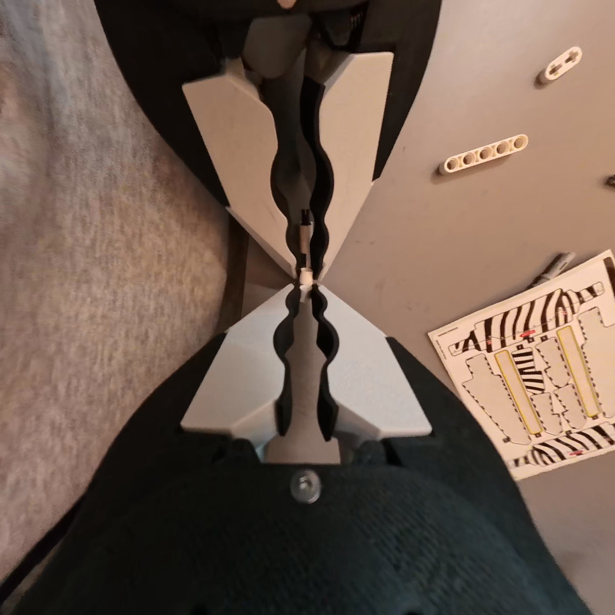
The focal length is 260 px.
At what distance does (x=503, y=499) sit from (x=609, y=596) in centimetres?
35.4

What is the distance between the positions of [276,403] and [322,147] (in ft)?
0.29

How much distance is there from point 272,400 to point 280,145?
0.463ft

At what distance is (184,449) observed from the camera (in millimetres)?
59

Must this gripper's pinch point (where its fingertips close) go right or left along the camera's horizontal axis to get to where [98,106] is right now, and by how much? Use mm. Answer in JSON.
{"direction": "left", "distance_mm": 89}

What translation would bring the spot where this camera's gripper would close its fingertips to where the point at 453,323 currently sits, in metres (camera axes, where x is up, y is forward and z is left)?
(-0.025, 0.014, -0.094)

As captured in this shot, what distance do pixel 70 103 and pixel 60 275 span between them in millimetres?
70

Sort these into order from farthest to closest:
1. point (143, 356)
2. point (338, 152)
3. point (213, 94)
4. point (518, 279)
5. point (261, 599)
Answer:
point (518, 279) > point (143, 356) > point (338, 152) > point (213, 94) > point (261, 599)

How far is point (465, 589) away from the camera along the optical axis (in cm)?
3.9

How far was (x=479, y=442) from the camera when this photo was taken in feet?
0.20

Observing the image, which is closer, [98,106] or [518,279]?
[98,106]

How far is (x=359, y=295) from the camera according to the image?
169mm

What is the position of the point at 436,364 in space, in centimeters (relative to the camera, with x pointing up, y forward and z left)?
(-3.9, 17.8, -8.9)

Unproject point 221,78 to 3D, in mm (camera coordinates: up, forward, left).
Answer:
(66, 75, 25)

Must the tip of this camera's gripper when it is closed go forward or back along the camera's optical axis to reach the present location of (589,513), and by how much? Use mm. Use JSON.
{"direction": "forward", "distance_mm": 48}

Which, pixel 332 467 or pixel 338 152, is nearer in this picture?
pixel 332 467

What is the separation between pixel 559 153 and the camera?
0.14m

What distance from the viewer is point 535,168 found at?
0.14 meters

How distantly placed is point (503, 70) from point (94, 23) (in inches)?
7.37

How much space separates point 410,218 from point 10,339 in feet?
0.64

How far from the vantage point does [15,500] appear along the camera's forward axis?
0.11 metres

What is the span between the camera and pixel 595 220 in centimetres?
14.3

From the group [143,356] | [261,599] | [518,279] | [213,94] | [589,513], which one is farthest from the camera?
[589,513]

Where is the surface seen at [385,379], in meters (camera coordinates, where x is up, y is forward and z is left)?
(-0.021, 0.077, -0.023)

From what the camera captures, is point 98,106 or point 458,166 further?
point 458,166

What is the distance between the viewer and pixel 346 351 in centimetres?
8.7

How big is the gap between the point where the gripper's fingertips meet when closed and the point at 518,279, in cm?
12.8
